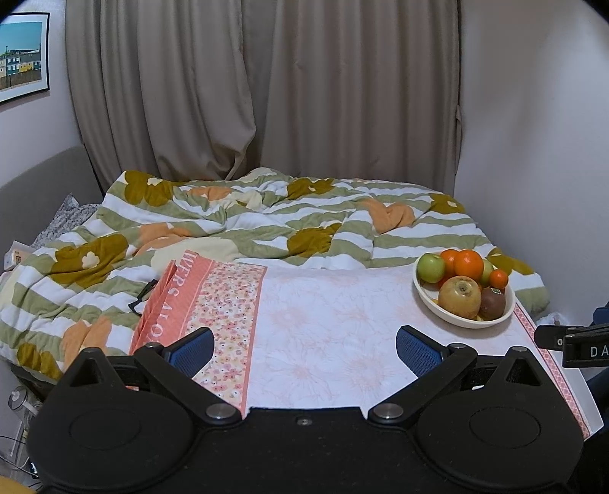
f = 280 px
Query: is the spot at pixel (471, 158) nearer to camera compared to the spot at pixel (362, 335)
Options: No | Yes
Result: No
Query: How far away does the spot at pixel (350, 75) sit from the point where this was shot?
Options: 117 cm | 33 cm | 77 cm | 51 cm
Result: 117 cm
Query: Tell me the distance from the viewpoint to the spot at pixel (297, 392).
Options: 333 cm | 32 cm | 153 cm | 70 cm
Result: 32 cm
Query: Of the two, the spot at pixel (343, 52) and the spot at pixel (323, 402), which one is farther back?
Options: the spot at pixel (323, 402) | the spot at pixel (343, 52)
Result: the spot at pixel (343, 52)
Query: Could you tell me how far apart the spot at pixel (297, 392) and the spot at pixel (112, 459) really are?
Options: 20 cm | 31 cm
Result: 31 cm
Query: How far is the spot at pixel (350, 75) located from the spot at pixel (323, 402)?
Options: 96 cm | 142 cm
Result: 142 cm
